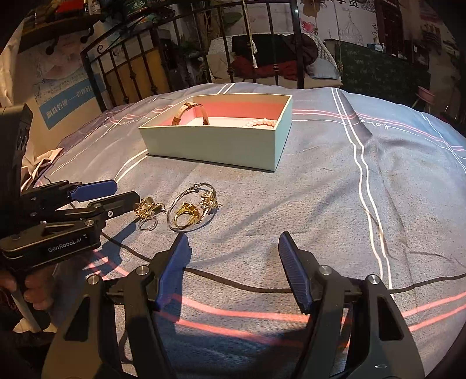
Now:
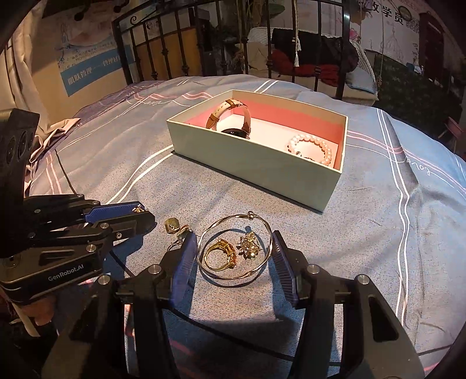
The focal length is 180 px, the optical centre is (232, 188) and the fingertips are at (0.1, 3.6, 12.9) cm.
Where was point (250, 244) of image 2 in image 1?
[209, 200]
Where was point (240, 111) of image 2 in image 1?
[199, 112]
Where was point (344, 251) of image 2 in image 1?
[295, 194]
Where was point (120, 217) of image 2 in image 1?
[107, 197]
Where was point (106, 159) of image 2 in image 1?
[92, 171]
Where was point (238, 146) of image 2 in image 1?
[196, 133]
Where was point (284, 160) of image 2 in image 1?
[233, 133]
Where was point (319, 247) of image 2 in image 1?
[272, 194]
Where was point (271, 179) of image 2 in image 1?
[226, 153]
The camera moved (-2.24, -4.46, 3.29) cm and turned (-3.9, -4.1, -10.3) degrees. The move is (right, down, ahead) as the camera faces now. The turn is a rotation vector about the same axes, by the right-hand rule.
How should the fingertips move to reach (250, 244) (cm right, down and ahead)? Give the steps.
Match in image 1: (209, 200)
Lens distortion: small
Corrected for the turn = (209, 200) rotated by (3.9, 4.1, 10.3) degrees = (221, 185)
Parallax in y = 185 - 244 = -59 px
Pixels from centre = 185 - 188 = -3 px
Depth = (focal length * move down - pixels from centre * move ahead) / parallax = (180 * (-4.46) - (-3) * 3.29) / (-59) = (-802.8 - (-9.87)) / (-59) = -792.93 / (-59) = 13.4 cm
Right of the camera = (x - centre x) * depth / focal length = (250 - 232) * 13.4 / 180 = 1.3 cm
Down from the camera = (y - centre y) * depth / focal length = (244 - 188) * 13.4 / 180 = 4.2 cm
From the fingertips = (right, down, depth) - fingertips = (1.3, 4.2, 13.4) - (0.1, 3.6, 12.9) = (1.2, 0.6, 0.5) cm
Between the fingers? yes
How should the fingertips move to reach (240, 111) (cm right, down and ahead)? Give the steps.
Match in image 1: (199, 112)
Lens distortion: too large to triangulate
Depth: about 30.3 cm
Right of the camera: about 1.4 cm
Down from the camera: about -13.8 cm
From the fingertips = (right, down, depth) - fingertips = (1.4, -13.8, 30.3) - (0.1, 3.6, 12.9) = (1.3, -17.4, 17.4) cm
Between the fingers? no
